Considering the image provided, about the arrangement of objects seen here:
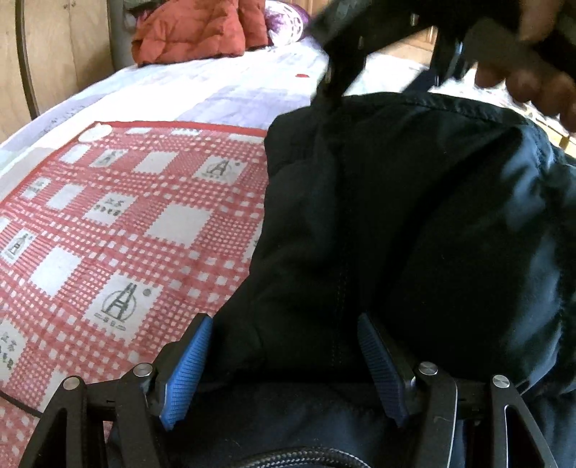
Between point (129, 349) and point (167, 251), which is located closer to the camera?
point (129, 349)

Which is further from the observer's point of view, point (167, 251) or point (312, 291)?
point (167, 251)

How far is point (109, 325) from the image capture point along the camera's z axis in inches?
4.06

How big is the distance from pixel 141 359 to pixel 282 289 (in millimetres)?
91

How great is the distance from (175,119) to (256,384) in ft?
1.067

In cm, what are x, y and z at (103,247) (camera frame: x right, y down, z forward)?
(-14.2, 0.8, 13.7)

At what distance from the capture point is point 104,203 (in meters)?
0.165

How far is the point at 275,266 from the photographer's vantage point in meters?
0.110

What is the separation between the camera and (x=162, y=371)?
5.9 centimetres

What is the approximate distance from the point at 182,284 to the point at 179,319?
2.3 centimetres

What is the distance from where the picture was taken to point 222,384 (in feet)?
0.306

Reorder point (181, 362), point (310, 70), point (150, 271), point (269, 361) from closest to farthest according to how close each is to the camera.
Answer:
point (181, 362) → point (269, 361) → point (150, 271) → point (310, 70)

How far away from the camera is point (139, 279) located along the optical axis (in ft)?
0.418

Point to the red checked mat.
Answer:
(118, 230)

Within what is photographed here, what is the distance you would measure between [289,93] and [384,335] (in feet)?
1.273

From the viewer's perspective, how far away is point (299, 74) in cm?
42.7

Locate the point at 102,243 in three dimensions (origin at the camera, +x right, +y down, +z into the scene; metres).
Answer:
(-0.145, 0.005, 0.139)

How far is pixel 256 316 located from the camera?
0.339 ft
